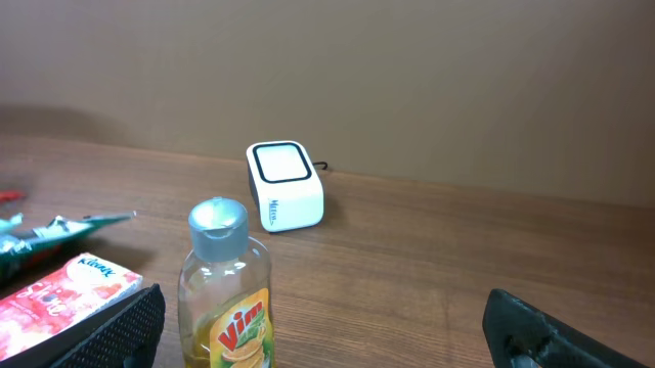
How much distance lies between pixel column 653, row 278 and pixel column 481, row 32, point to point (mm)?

393mm

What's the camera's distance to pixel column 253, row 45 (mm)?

568mm

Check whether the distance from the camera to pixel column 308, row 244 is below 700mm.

Yes

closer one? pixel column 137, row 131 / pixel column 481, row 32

Pixel column 481, row 32

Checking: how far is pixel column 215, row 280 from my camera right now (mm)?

186mm

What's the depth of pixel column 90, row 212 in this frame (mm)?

474mm

